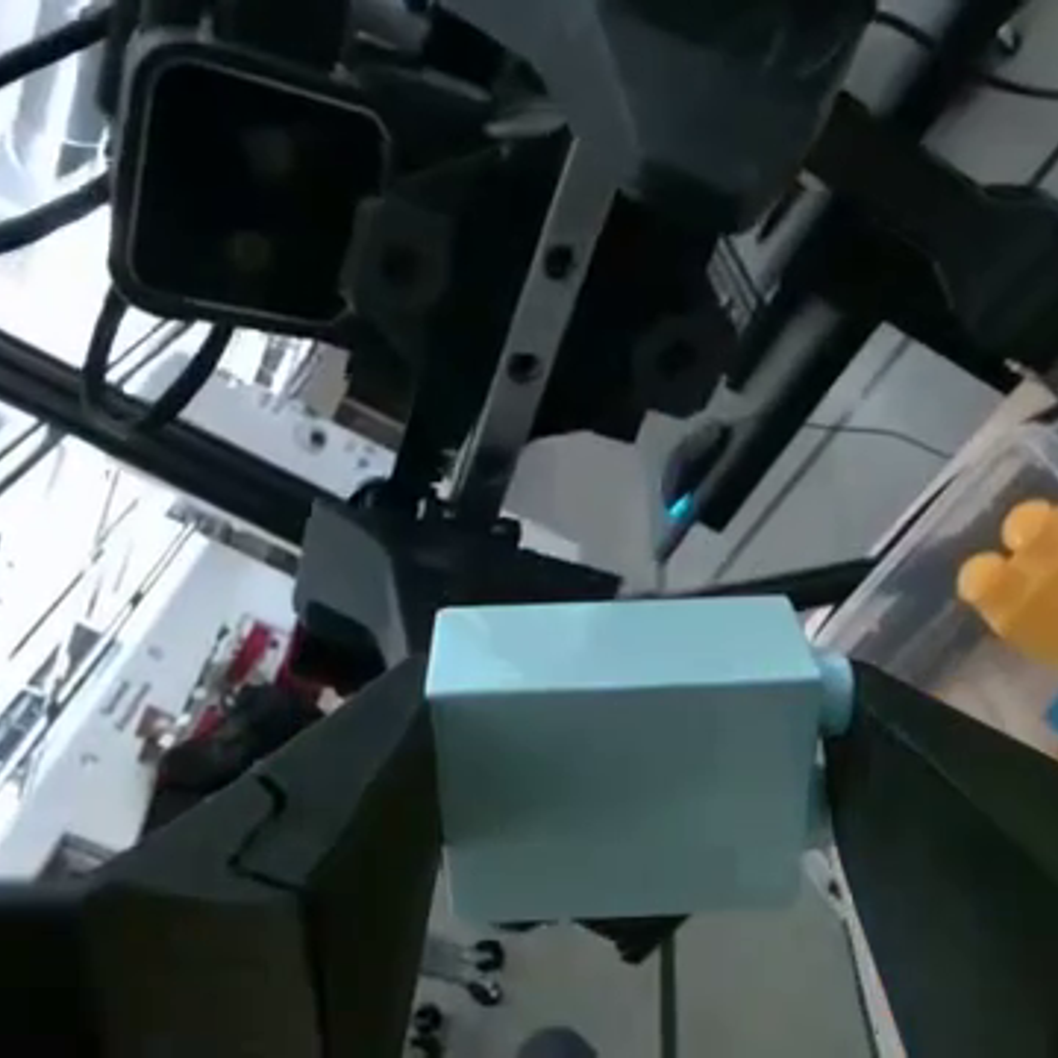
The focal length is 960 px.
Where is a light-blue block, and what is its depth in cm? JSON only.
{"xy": [627, 715], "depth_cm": 9.5}
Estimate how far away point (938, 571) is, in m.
0.49
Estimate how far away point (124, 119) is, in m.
0.16
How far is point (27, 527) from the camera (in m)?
4.46
